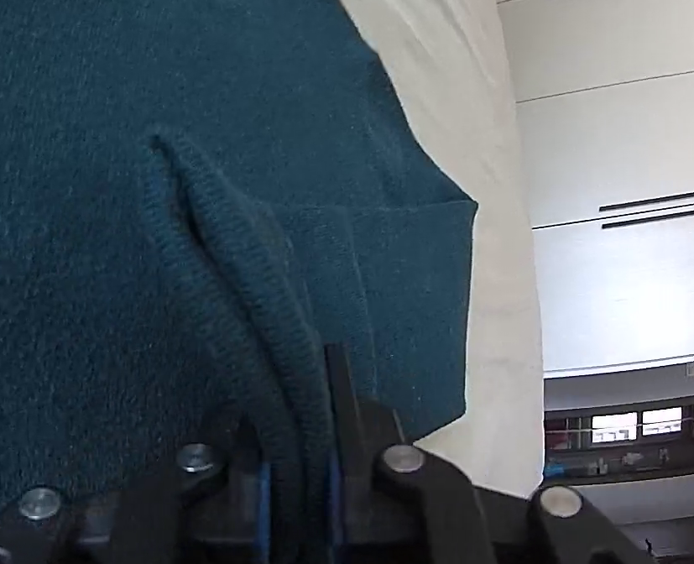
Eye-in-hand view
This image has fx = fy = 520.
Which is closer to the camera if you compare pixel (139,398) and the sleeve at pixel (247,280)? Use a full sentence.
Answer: Depth-wise, of pixel (139,398) and the sleeve at pixel (247,280), the nearer is the sleeve at pixel (247,280).
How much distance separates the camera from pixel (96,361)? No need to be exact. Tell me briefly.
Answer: The distance between the lens and pixel (96,361) is 121 mm.
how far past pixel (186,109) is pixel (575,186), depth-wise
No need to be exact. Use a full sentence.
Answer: The distance from the camera to pixel (575,186) exceeds that to pixel (186,109) by 1352 mm.
